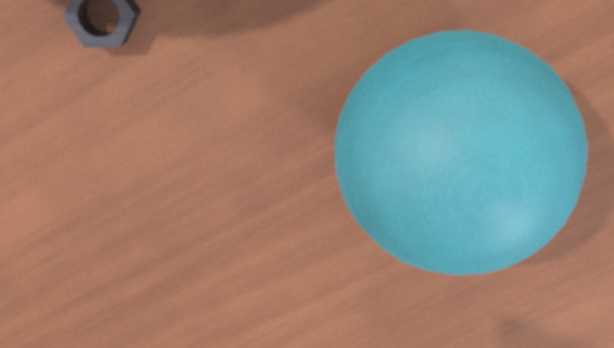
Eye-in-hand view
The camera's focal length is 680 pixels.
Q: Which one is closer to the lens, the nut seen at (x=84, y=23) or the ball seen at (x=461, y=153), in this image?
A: the ball
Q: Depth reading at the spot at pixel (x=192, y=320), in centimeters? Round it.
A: 21 cm
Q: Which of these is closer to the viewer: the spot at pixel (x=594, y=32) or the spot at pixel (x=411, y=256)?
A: the spot at pixel (x=411, y=256)
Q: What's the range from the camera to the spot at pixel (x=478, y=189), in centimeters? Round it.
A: 14 cm
